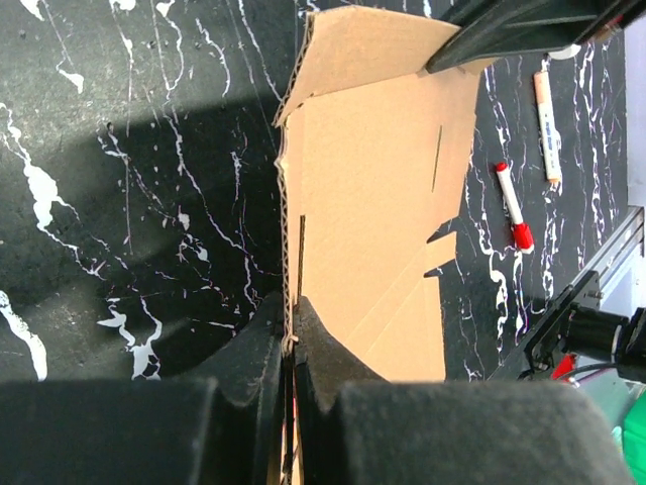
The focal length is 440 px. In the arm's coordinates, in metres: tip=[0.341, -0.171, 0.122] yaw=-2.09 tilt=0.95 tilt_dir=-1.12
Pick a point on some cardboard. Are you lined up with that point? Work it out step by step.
Cardboard: at (375, 118)
Spot straight below the gripper: (165, 257)
Error right in the image ≈ 0.069 m
Error up in the image ≈ 0.069 m
Image right, in the arm's axes = (cos(yaw), sin(yaw)) = (cos(-2.09), sin(-2.09)) = (-0.496, -0.868)
Image up, in the arm's axes = (-sin(yaw), cos(yaw)) = (0.868, -0.496)
Move = error right · image right + error up · image up = 0.069 · (-0.496, -0.868) + 0.069 · (0.868, -0.496) = (0.026, -0.094) m
Target = tip + move = (0.341, -0.171) + (0.026, -0.094) = (0.367, -0.265) m
Distance to move = √(0.026² + (-0.094)²) = 0.098 m
Lined up (within 0.02 m)? 0.098 ≥ 0.02, so no
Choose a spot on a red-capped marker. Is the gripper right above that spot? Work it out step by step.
Red-capped marker: at (524, 239)
Spot straight below the gripper: (165, 257)
Error right in the image ≈ 0.382 m
Error up in the image ≈ -0.017 m (as if seen from straight overhead; perspective puts the point's pixel above the landing spot)
Image right, in the arm's axes = (cos(yaw), sin(yaw)) = (cos(-2.09), sin(-2.09)) = (-0.496, -0.868)
Image up, in the arm's axes = (-sin(yaw), cos(yaw)) = (0.868, -0.496)
Move = error right · image right + error up · image up = 0.382 · (-0.496, -0.868) + (-0.017) · (0.868, -0.496) = (-0.204, -0.323) m
Target = tip + move = (0.341, -0.171) + (-0.204, -0.323) = (0.137, -0.494) m
Distance to move = √((-0.204)² + (-0.323)²) = 0.382 m
Lined up (within 0.02 m)? 0.382 ≥ 0.02, so no
